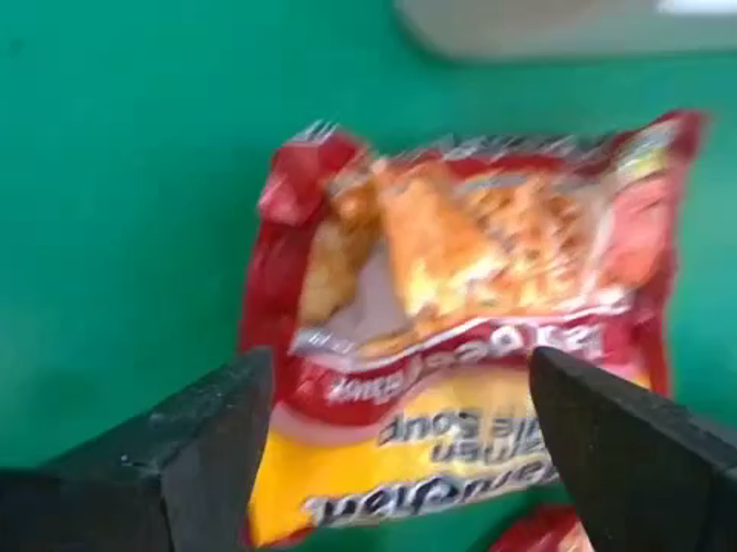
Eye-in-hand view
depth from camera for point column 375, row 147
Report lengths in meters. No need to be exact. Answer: Approx. 0.14 m
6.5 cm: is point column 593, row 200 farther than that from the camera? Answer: Yes
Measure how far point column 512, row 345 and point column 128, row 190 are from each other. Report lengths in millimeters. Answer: Approx. 101 mm
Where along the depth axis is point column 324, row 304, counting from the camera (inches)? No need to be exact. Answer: Approx. 4 in
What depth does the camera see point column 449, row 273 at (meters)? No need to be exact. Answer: Approx. 0.11 m
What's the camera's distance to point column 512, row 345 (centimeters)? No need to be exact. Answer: Approx. 11 cm
